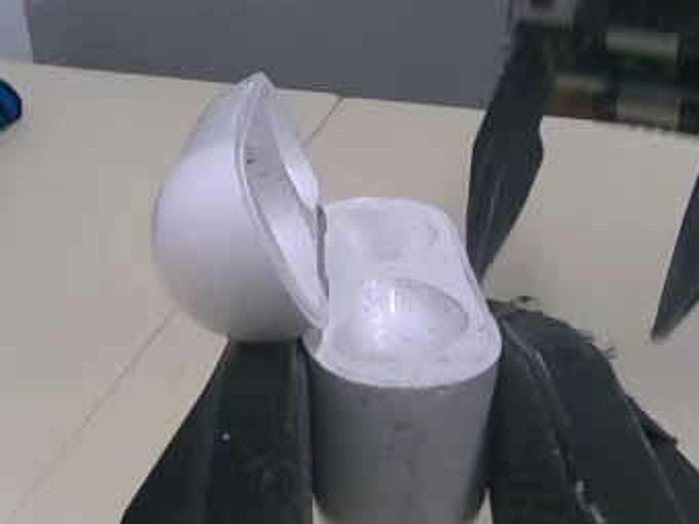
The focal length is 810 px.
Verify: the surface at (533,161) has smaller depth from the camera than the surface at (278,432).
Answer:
no
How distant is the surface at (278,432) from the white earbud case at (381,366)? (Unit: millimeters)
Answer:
13
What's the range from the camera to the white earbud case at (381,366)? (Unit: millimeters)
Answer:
77
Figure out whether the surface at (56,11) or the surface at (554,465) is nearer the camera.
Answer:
surface at (554,465)
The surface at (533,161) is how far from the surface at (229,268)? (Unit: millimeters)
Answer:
158
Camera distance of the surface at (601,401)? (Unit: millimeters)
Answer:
71
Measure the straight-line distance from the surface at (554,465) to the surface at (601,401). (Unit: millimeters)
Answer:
9
